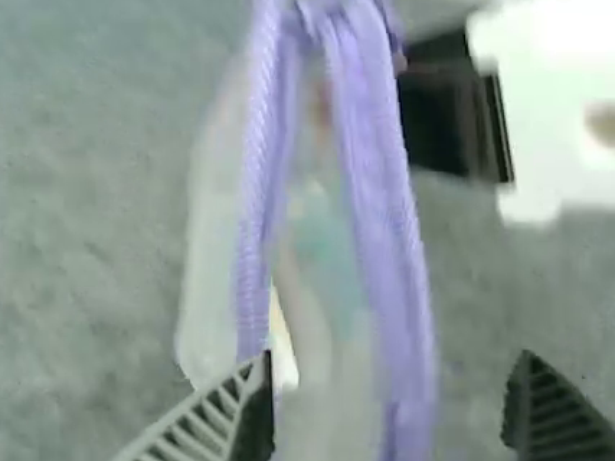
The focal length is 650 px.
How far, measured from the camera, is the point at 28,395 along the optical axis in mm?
263

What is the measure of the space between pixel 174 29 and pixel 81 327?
0.591ft

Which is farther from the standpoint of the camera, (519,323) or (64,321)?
(519,323)

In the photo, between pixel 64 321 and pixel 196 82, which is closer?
pixel 64 321

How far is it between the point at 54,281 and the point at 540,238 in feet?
0.976

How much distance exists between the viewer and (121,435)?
0.892 feet

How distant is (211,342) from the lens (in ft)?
0.993

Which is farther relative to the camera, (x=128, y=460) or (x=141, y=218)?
(x=141, y=218)

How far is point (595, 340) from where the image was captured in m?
0.409

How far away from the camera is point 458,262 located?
388mm

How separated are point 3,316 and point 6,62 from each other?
0.422ft

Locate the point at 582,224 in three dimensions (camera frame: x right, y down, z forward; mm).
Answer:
(189, -4, 450)

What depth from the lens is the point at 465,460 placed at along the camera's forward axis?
336mm

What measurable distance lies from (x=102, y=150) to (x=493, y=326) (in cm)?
23.5

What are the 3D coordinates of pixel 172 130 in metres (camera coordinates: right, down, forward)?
(-0.070, -0.052, 0.343)

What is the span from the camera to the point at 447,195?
1.337 ft

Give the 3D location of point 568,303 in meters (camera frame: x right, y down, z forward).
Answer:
(0.165, 0.046, 0.412)

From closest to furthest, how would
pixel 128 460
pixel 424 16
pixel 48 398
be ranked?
pixel 128 460
pixel 48 398
pixel 424 16

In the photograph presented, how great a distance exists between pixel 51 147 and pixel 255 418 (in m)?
0.236

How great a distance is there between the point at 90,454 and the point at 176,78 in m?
0.197

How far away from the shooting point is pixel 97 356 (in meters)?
0.280

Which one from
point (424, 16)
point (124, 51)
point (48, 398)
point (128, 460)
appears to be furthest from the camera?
point (424, 16)

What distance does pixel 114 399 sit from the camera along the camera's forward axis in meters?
0.277
